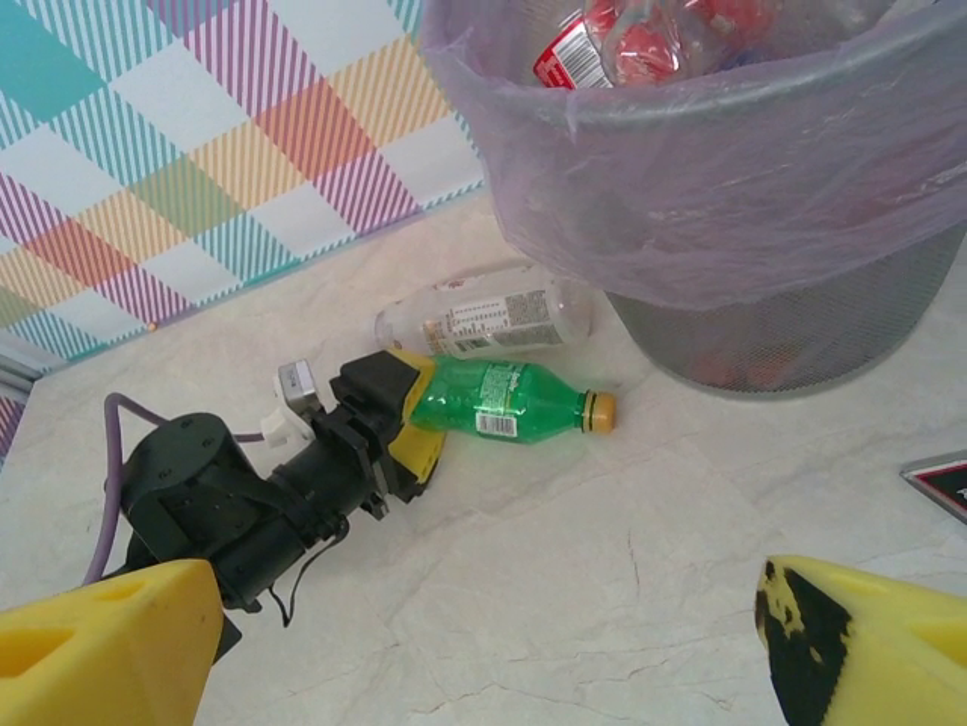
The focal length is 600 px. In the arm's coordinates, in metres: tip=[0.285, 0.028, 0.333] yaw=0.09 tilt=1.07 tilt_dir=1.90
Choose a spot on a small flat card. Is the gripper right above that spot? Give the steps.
Small flat card: at (945, 480)
Spot straight below the gripper: (706, 694)
Error right in the picture ≈ 0.151 m
Error up in the picture ≈ 0.103 m
Picture right, in the arm's axes = (cos(yaw), sin(yaw)) = (cos(0.09), sin(0.09)) = (0.996, 0.090)
Picture up, in the arm's axes = (-sin(yaw), cos(yaw)) = (-0.090, 0.996)
Move = error right · picture right + error up · picture up = 0.151 · (0.996, 0.090) + 0.103 · (-0.090, 0.996) = (0.141, 0.116) m
Target = tip + move = (0.285, 0.028) + (0.141, 0.116) = (0.426, 0.144) m
Distance to move = √(0.141² + 0.116²) = 0.183 m
Lined up (within 0.02 m)? 0.183 ≥ 0.02, so no
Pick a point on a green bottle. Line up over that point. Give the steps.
Green bottle: at (500, 401)
Spot straight below the gripper: (706, 694)
Error right in the picture ≈ -0.102 m
Error up in the picture ≈ 0.188 m
Picture right, in the arm's axes = (cos(yaw), sin(yaw)) = (cos(0.09), sin(0.09)) = (0.996, 0.090)
Picture up, in the arm's axes = (-sin(yaw), cos(yaw)) = (-0.090, 0.996)
Move = error right · picture right + error up · picture up = -0.102 · (0.996, 0.090) + 0.188 · (-0.090, 0.996) = (-0.119, 0.178) m
Target = tip + move = (0.285, 0.028) + (-0.119, 0.178) = (0.166, 0.206) m
Distance to move = √((-0.119)² + 0.178²) = 0.214 m
Lined up before moving (within 0.02 m)? 0.214 ≥ 0.02, so no
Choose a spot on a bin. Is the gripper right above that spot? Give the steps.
Bin: at (726, 167)
Spot straight below the gripper: (706, 694)
Error right in the picture ≈ 0.060 m
Error up in the picture ≈ 0.137 m
Picture right, in the arm's axes = (cos(yaw), sin(yaw)) = (cos(0.09), sin(0.09)) = (0.996, 0.090)
Picture up, in the arm's axes = (-sin(yaw), cos(yaw)) = (-0.090, 0.996)
Move = error right · picture right + error up · picture up = 0.060 · (0.996, 0.090) + 0.137 · (-0.090, 0.996) = (0.047, 0.142) m
Target = tip + move = (0.285, 0.028) + (0.047, 0.142) = (0.332, 0.170) m
Distance to move = √(0.047² + 0.142²) = 0.150 m
Lined up (within 0.02 m)? 0.150 ≥ 0.02, so no
